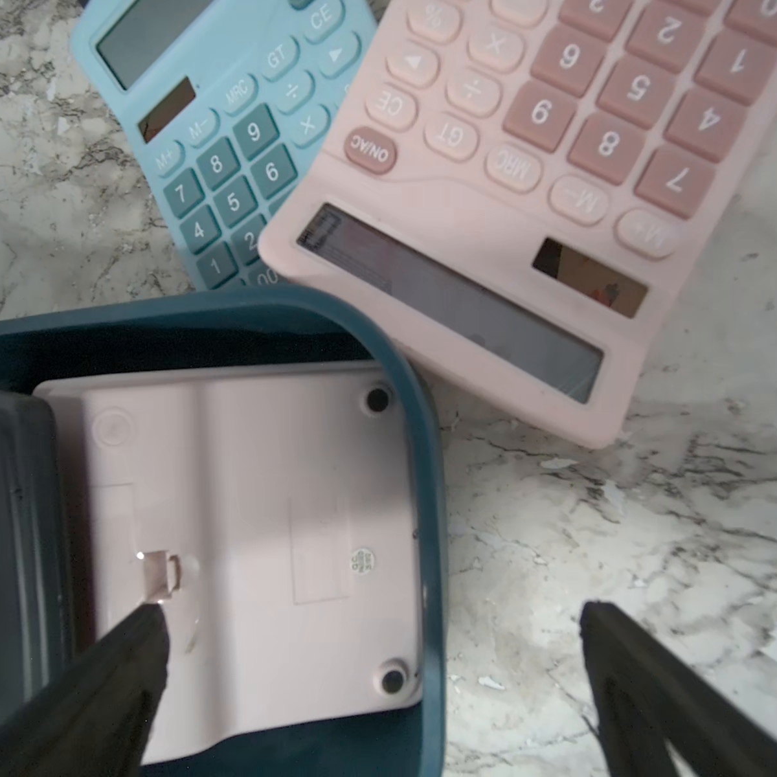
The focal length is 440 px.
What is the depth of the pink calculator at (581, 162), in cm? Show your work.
Actual size ≈ 11.7 cm
Edges: (367, 54), (713, 229)
Size in pixels = √((713 − 367)² + (229 − 54)²) = 388 px
Distance = focal length × actual size ÷ size in pixels = 440 × 11.7 ÷ 388 = 13.3 cm
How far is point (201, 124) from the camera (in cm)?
17.8
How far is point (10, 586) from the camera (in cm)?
12.4
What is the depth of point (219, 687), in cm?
14.3
